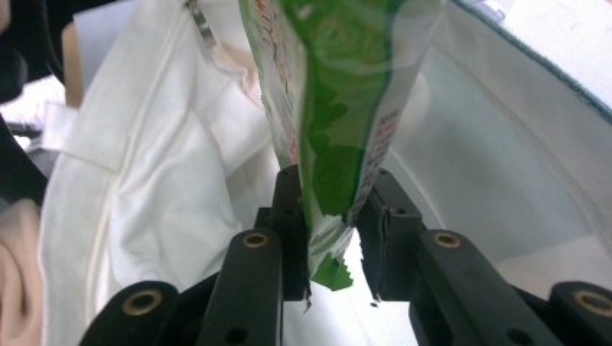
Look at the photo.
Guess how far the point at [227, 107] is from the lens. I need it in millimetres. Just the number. 222
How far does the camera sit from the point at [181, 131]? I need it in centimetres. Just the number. 20.2
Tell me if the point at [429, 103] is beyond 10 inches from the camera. no
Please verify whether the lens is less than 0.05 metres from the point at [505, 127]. no
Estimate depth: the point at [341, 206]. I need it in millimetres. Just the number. 78
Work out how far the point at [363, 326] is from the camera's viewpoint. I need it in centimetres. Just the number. 18.6
